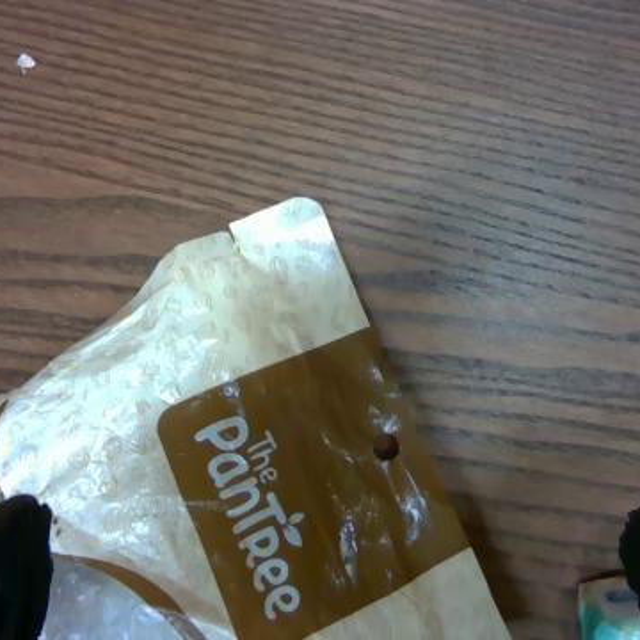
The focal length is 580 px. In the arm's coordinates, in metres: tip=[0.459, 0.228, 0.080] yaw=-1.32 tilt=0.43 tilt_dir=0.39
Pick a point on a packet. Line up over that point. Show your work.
Packet: at (210, 441)
Spot straight below the gripper: (370, 442)
Gap right in the picture ~ -0.042 m
Gap up in the picture ~ 0.001 m
Picture right, in the arm's axes = (cos(yaw), sin(yaw)) = (cos(-1.32), sin(-1.32)) = (0.248, -0.969)
Picture up, in the arm's axes = (-sin(yaw), cos(yaw)) = (0.969, 0.248)
Move = gap right * picture right + gap up * picture up = -0.042 * (0.248, -0.969) + 0.001 * (0.969, 0.248) = (-0.009, 0.041) m
Goal = tip + move = (0.459, 0.228) + (-0.009, 0.041) = (0.450, 0.269) m
Length of the move = sqrt((-0.009)**2 + 0.041**2) = 0.042 m
Already lined up (within 0.02 m)? 0.042 >= 0.02, so no
